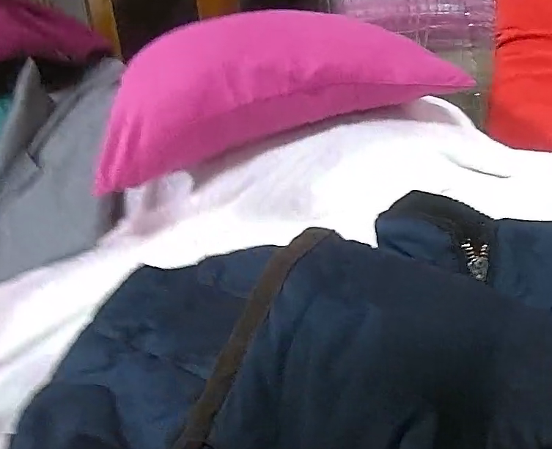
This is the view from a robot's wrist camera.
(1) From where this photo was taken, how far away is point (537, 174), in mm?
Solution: 421 mm
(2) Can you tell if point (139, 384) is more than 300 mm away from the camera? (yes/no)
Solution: no
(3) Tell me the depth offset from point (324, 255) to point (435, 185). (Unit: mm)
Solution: 296 mm
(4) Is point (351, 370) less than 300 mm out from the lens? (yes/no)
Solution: yes
